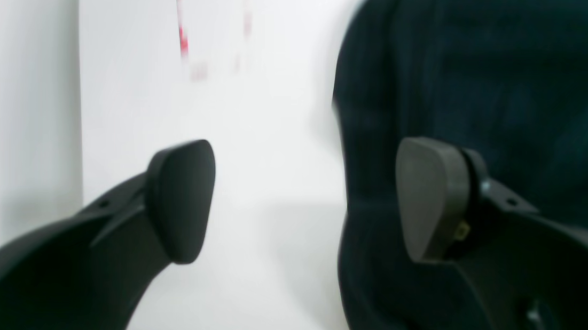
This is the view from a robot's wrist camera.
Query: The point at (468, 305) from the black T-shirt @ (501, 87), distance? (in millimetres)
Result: roughly 166 mm
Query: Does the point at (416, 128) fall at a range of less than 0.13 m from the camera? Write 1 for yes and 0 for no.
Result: 0
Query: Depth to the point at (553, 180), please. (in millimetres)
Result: Around 193 mm.
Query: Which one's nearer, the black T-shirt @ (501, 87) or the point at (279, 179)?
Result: The black T-shirt @ (501, 87) is the nearer one.
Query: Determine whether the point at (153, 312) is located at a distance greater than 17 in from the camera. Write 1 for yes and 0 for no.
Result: 0
